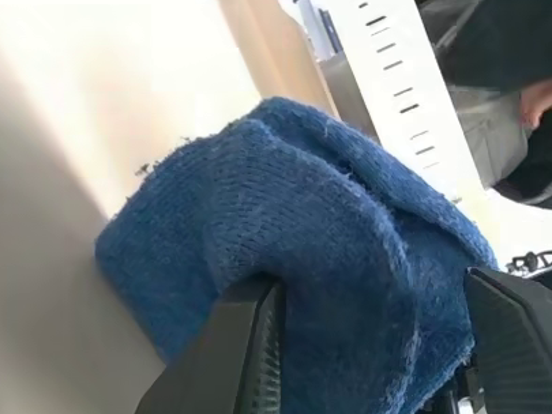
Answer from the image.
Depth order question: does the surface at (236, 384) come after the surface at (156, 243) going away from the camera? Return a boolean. False
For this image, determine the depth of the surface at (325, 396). Around 9.7 cm
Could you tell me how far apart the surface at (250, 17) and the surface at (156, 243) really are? Around 28.9 cm
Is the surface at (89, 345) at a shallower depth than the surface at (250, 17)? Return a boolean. True
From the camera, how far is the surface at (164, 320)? Around 10.9 cm
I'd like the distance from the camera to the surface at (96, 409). Around 9.8 cm
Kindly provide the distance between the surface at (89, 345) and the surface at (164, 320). Around 1.5 cm
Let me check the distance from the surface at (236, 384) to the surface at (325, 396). Around 3.8 cm
